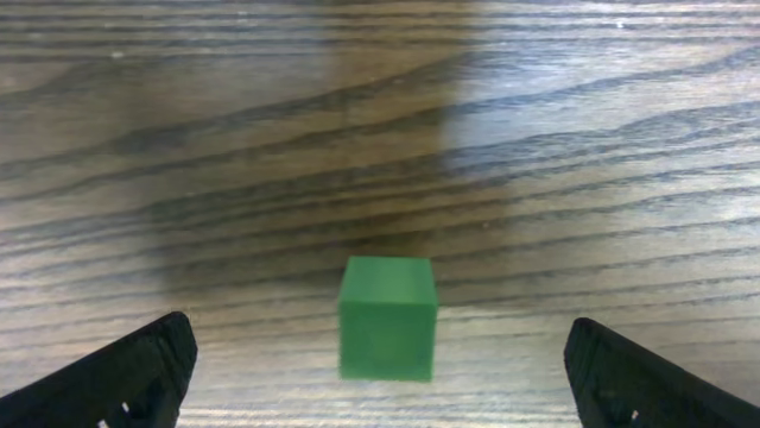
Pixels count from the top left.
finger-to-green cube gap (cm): 0.4
